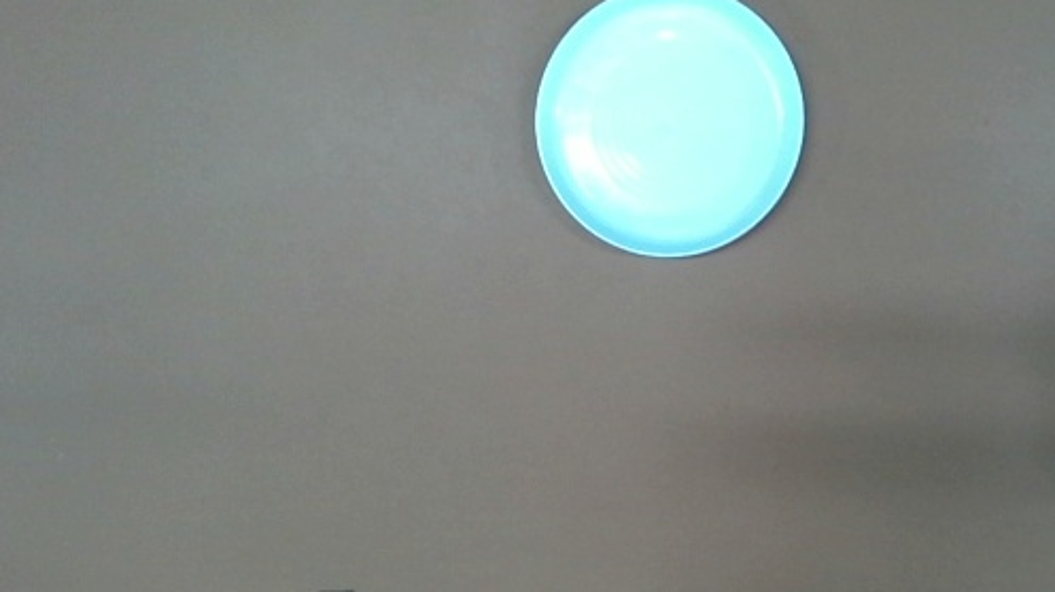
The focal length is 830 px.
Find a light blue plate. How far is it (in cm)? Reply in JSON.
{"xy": [671, 111], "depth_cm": 58.0}
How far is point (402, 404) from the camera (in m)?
0.626
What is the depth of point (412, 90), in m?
0.593
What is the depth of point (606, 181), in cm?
58.8
